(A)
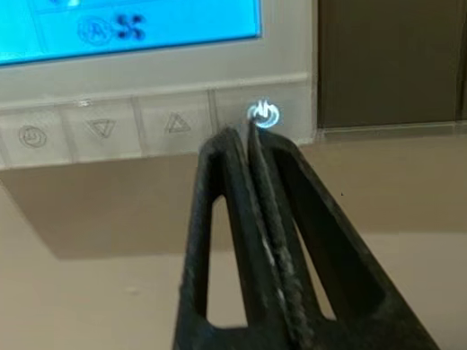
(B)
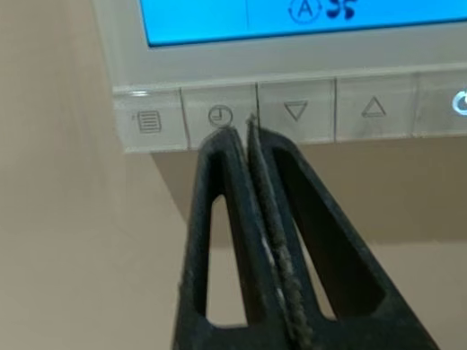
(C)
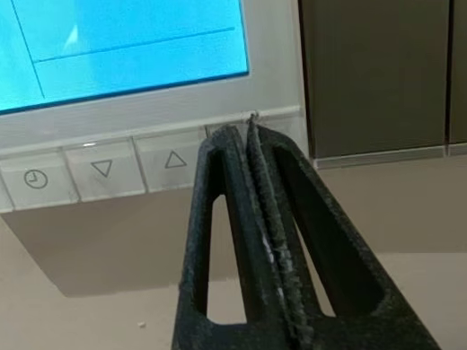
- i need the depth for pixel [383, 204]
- About 156 millimeters
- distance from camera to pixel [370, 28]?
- About 113 millimeters
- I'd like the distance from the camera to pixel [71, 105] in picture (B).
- About 143 millimeters
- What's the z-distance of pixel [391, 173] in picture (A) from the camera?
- About 151 millimeters
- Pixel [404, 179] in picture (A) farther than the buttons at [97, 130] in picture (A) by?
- About 32 millimeters
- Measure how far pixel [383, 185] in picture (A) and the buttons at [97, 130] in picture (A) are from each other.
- About 76 millimeters
